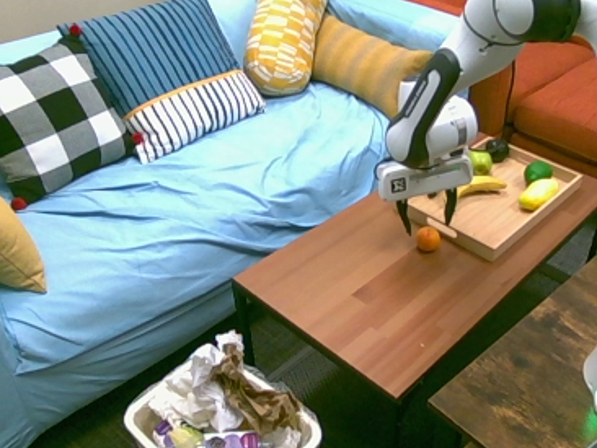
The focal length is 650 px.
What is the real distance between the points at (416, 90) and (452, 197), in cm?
36.2
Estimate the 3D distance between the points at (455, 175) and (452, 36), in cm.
38.8
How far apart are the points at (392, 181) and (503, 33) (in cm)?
44.1
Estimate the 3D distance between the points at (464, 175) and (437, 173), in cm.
5.7
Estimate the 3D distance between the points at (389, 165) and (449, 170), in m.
0.13
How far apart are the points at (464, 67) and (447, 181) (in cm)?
37.9
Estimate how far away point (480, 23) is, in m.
0.96
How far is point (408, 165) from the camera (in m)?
1.16
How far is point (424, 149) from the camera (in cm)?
113.0
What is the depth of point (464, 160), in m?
1.32
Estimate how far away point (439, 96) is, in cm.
104.1
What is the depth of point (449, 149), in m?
1.17
